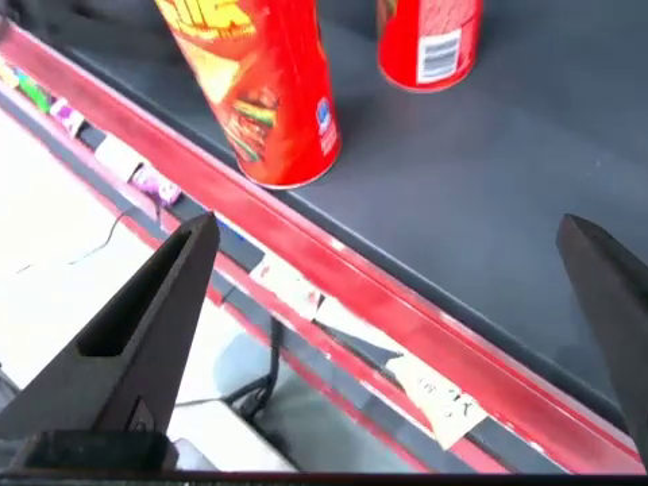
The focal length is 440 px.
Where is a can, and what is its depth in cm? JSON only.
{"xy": [247, 39], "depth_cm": 16.5}
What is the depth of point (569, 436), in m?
0.197
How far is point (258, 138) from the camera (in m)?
0.216
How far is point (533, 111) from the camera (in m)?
0.270
